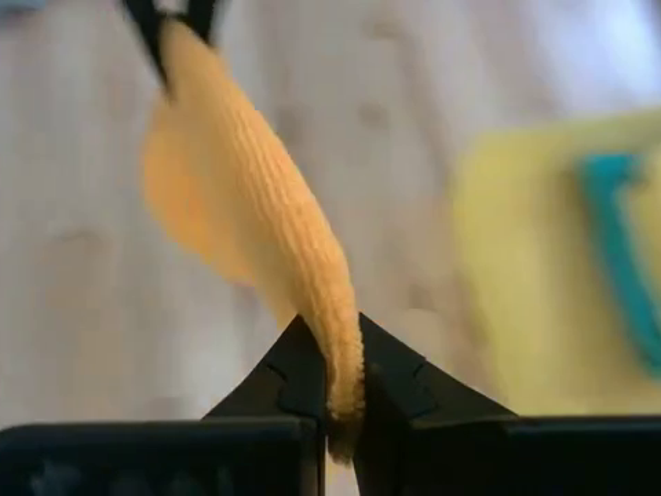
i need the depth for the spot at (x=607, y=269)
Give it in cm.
About 33.2 cm from the camera.
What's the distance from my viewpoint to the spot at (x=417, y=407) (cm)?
6.2 cm from the camera.
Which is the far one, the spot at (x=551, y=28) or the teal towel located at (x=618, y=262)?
That's the spot at (x=551, y=28).
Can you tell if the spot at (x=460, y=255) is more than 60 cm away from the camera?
No.
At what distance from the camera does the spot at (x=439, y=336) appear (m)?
The depth is 0.312 m.
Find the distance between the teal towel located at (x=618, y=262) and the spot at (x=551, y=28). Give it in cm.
Estimated: 20.2 cm.
